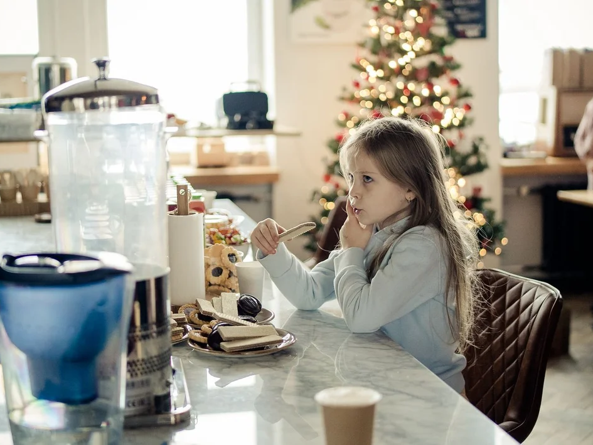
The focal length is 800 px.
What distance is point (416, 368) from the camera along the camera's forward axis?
126 cm

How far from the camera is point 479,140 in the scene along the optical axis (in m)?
5.09

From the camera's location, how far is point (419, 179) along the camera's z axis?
65.5 inches

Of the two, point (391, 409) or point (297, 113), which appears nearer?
point (391, 409)

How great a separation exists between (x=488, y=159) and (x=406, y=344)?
3881mm

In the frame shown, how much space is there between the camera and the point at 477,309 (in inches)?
69.3

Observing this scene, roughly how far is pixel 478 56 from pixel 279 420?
14.7ft

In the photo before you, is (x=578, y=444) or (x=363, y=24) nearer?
(x=578, y=444)

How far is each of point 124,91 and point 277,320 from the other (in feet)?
2.07

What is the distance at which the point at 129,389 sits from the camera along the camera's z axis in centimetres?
99

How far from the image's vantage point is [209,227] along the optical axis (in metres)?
2.09

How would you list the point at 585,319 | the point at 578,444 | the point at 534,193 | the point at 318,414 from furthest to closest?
the point at 534,193 > the point at 585,319 > the point at 578,444 > the point at 318,414

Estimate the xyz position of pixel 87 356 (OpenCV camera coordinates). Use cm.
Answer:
(-22, 14, 86)

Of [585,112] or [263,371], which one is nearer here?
[263,371]

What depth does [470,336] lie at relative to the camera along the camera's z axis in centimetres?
174

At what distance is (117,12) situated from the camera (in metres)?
5.04

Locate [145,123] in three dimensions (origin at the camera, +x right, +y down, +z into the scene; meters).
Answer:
(-0.22, -0.14, 1.16)

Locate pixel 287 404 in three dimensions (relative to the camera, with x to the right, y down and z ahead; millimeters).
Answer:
(-12, 248, 1094)

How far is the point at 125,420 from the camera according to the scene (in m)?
1.00

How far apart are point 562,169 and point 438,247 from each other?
4.01 metres

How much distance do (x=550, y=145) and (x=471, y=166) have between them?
97 centimetres

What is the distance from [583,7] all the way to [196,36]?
273 centimetres

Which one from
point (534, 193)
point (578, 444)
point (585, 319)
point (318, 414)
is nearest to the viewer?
point (318, 414)
